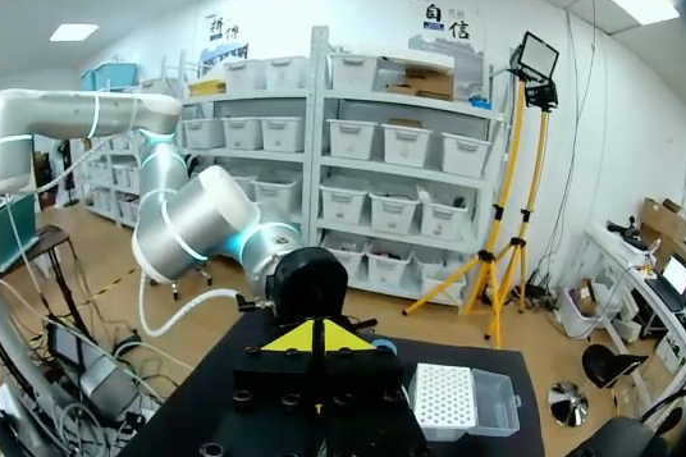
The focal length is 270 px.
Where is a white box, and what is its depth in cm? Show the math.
Location: (350, 136)
Opposite edges: (330, 138), (371, 141)
Apparent size = sqrt((371 - 330)^2 + (141 - 138)^2) = 41 px
True size ≈ 24.3 cm
Depth = focal length * true size / apparent size = 270 * 24.3 / 41 = 160.0 cm
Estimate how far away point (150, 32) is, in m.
2.203
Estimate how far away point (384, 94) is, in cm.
137.1
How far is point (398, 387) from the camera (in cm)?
7.5
